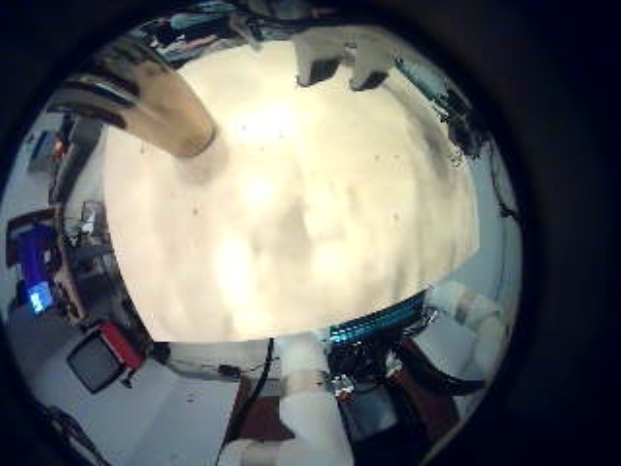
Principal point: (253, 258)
Prompt: Which of pixel x=262, y=247 or pixel x=198, y=317 is the shorter distance from the camera?
Options: pixel x=262, y=247 | pixel x=198, y=317
Response: pixel x=262, y=247

Prompt: Tell me how far into the scene pixel x=200, y=284 sits, measured from the camera.
Options: 23.7 inches | 10.9 inches
Response: 10.9 inches

Prompt: Any idea how far pixel x=233, y=268 is from pixel x=262, y=247?
Options: 0.7 inches | 1.3 inches | 2.6 inches | 5.0 inches
Response: 2.6 inches

Prompt: What's the range from the camera to pixel x=175, y=336?
Options: 20.7 inches | 12.9 inches
Response: 12.9 inches

Prompt: Range to pixel x=187, y=270?
Options: 4.9 inches | 10.8 inches
Response: 10.8 inches

Prompt: Judge whether pixel x=233, y=268 lies more than 23 inches away from the camera.
Options: No | Yes
Response: No

